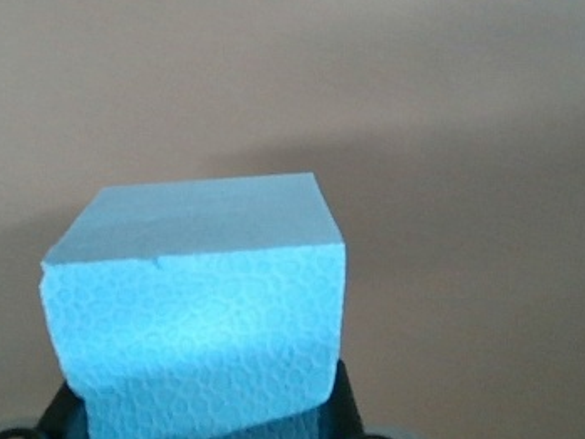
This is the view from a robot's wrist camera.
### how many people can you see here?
there aren't any people in view.

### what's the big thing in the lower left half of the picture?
a light blue, foam-like block

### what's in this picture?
a light blue foam-like block with a bumpy front sits between dark parts at the bottom, against a plain greyish-brown background.

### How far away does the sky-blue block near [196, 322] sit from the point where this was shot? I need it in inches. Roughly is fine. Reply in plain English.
The camera is separated from the sky-blue block near [196, 322] by 5 inches.

